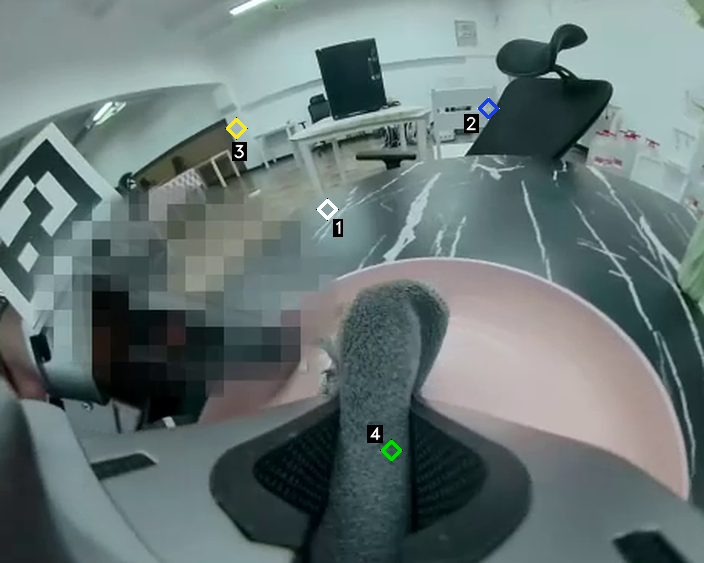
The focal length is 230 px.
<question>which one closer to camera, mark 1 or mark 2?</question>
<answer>The closer one is mark 1.</answer>
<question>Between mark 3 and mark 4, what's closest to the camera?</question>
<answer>Mark 4 sits closer.</answer>
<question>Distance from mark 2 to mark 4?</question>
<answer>Close to 156.8 cm.</answer>
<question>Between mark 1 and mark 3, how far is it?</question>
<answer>I'd say 568.3 cm.</answer>
